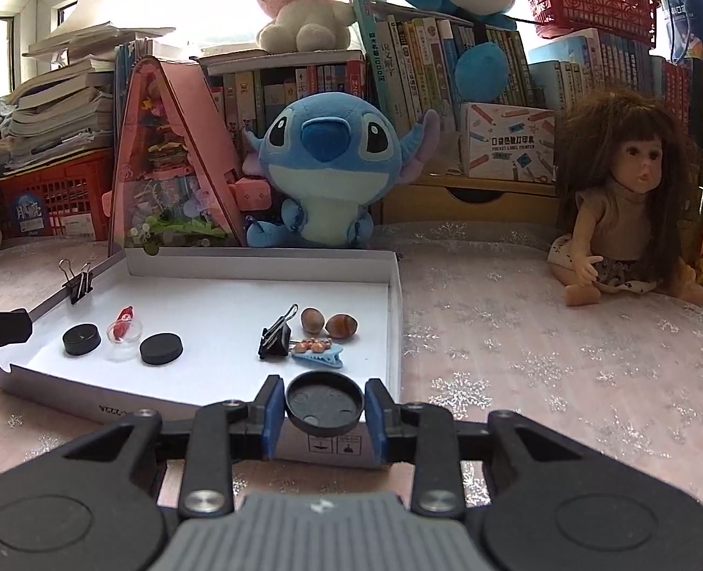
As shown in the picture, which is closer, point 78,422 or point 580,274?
point 78,422

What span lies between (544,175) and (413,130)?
182 mm

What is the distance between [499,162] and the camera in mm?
462

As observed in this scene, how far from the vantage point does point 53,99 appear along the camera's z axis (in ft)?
1.335

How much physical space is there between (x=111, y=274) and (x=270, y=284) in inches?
6.90

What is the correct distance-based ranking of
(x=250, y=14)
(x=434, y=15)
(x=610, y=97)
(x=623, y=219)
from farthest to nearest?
(x=250, y=14) → (x=434, y=15) → (x=623, y=219) → (x=610, y=97)

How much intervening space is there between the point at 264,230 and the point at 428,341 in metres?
0.191

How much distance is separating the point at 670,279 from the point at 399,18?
0.470m

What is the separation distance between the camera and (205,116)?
40.1 cm

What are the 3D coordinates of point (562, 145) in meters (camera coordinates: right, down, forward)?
(0.235, -0.153, 0.381)

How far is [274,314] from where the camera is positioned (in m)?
0.332

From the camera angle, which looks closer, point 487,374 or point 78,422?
point 78,422

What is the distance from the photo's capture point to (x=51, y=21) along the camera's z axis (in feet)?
1.821

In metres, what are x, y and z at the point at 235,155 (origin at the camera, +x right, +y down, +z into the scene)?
(-0.140, -0.159, 0.458)

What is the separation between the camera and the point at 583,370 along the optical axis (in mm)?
260

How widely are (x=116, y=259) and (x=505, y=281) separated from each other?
16.30 inches

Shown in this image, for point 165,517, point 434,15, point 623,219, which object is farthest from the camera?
point 434,15

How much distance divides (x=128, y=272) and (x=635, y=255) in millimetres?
569

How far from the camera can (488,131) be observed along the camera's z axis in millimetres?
447

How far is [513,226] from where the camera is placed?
0.466 metres

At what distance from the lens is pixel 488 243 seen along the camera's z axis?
0.452m

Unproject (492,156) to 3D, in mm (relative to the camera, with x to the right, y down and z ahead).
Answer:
(175, -159, 459)
